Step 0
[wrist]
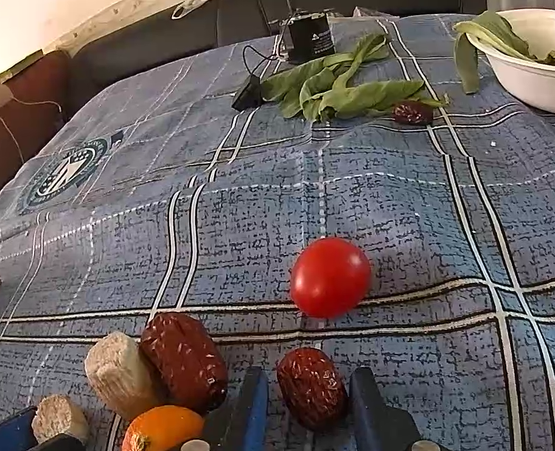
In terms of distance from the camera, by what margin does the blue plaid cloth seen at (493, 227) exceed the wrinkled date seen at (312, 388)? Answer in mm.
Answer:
42
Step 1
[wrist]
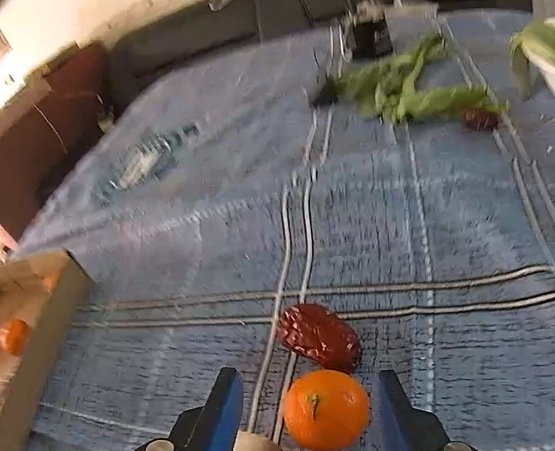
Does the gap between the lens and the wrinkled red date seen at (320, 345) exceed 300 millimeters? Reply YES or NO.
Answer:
NO.
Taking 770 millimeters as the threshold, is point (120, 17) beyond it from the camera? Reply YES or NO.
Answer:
YES.
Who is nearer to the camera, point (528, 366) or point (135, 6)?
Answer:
point (528, 366)
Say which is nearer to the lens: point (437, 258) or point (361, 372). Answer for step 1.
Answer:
point (361, 372)
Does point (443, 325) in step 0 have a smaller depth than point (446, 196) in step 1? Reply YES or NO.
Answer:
YES.
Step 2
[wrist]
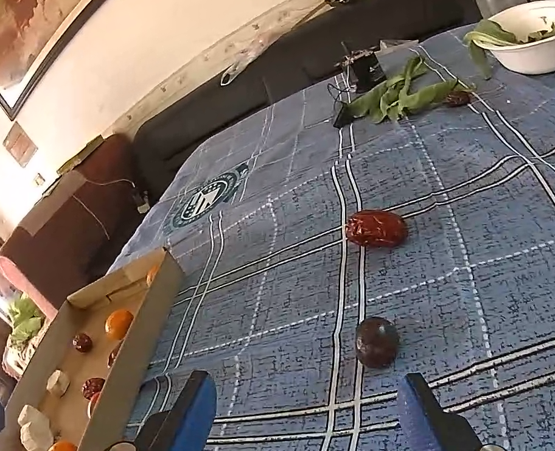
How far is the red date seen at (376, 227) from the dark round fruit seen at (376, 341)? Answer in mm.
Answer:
91
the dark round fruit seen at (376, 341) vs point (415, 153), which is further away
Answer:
point (415, 153)
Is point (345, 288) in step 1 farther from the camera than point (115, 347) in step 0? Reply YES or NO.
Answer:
YES.
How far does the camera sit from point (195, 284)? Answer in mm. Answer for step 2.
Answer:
365
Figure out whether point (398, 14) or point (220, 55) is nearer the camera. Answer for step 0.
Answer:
point (220, 55)
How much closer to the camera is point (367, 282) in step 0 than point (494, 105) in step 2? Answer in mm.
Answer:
181
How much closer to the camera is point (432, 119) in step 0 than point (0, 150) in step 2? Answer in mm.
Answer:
2071
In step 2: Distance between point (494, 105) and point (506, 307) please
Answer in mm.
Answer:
251
